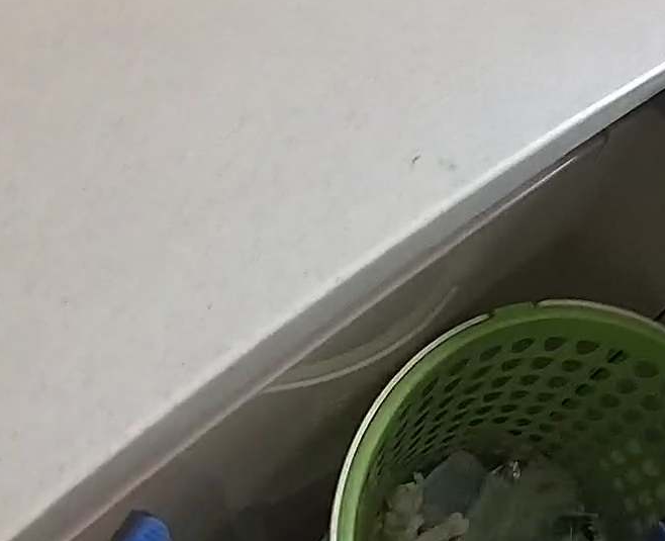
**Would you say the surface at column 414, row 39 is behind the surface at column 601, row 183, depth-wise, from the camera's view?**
no

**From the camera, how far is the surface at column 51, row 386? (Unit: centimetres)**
14.2

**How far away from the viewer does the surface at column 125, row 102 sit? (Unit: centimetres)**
18.9

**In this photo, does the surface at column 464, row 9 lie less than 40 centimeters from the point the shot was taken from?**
yes

